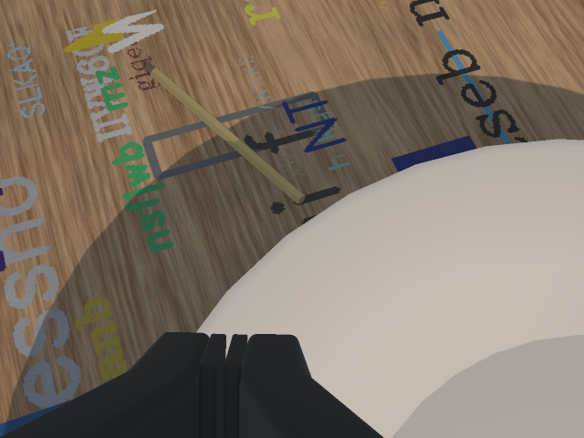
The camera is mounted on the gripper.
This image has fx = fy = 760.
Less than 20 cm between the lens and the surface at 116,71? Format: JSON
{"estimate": false}

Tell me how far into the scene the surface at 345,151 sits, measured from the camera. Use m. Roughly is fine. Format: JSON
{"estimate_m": 0.25}

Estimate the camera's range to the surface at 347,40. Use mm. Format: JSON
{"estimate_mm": 272}

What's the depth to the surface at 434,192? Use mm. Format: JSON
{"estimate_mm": 215}

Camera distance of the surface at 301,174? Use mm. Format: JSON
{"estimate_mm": 242}

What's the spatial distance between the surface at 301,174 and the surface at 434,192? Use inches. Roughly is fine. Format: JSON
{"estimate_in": 2}

